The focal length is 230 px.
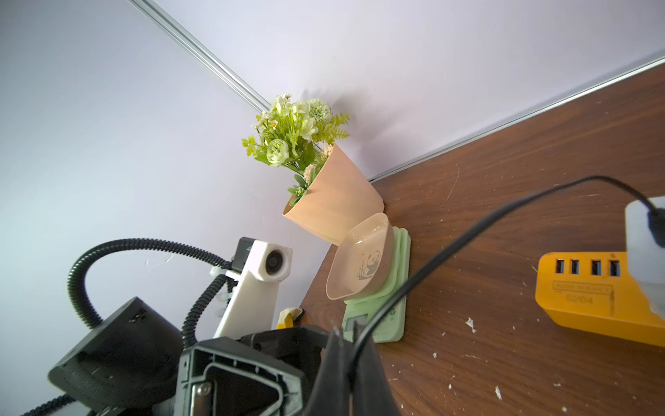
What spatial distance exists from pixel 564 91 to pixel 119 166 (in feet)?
2.821

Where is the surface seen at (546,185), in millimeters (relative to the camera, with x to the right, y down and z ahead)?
(235, -26, 271)

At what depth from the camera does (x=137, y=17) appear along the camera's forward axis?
1.952 ft

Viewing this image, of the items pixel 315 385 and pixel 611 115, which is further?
pixel 611 115

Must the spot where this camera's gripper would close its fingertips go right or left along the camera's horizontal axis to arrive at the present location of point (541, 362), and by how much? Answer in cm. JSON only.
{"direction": "right", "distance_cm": 16.1}

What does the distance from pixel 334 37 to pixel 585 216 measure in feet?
1.510

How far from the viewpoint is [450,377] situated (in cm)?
23.9

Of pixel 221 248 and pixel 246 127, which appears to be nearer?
pixel 221 248

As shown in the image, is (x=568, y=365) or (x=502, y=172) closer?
(x=568, y=365)

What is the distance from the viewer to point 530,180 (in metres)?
0.292

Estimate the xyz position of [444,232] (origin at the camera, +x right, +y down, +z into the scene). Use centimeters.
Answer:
(15.4, 3.3, 35.8)

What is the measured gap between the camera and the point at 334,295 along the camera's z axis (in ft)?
1.255

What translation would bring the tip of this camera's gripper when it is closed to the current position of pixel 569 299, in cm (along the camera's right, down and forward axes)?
(16.8, 1.2, 7.9)

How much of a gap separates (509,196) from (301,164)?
1.259 feet

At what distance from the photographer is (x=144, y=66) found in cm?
58.9

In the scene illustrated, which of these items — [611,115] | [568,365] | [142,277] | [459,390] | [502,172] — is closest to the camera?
[568,365]

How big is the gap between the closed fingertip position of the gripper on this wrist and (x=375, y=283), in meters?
0.245

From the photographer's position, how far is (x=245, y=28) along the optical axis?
53.4cm

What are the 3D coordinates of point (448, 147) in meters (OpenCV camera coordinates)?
(0.215, -0.120, 0.481)

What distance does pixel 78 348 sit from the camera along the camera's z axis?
0.508 ft

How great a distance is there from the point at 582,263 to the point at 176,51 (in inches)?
35.44

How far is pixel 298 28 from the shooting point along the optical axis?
1.532ft

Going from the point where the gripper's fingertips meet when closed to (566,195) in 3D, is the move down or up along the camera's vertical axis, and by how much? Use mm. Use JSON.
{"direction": "up", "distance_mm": 65}

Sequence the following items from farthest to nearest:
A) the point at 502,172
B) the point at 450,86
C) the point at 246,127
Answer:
the point at 246,127 → the point at 450,86 → the point at 502,172

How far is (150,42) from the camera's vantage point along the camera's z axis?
603 mm

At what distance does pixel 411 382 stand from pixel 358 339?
25.3 cm

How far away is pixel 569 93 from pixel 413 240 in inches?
11.44
